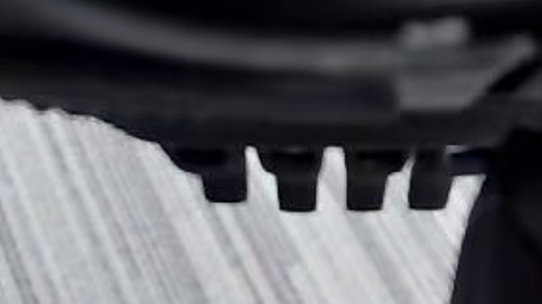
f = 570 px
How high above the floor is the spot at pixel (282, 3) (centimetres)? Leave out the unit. 48.1
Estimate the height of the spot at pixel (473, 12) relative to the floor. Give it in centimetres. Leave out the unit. 48.6
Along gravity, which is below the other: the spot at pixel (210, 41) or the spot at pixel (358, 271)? spot at pixel (358, 271)
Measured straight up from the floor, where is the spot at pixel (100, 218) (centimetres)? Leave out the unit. 0.0
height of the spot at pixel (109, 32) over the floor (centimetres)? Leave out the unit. 47.4
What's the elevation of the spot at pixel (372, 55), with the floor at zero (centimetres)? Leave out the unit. 48.0
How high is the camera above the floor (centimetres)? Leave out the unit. 51.3
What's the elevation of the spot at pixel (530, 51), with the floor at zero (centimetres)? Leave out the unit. 48.5
